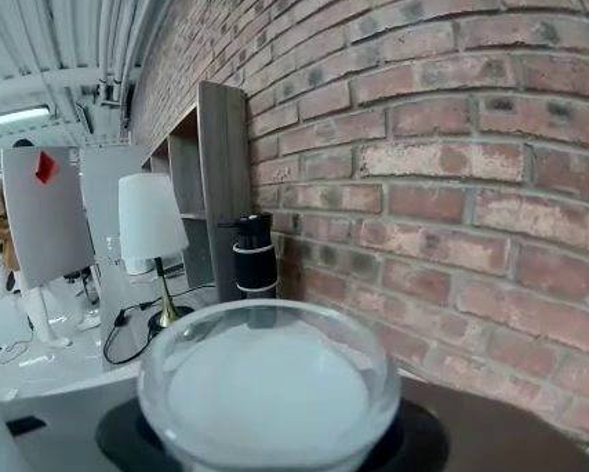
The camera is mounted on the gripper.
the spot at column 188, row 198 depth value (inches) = 26
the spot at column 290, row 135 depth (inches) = 17
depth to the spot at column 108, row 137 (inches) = 112
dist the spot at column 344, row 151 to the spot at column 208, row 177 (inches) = 12
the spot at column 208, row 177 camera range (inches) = 18
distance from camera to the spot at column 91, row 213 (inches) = 41
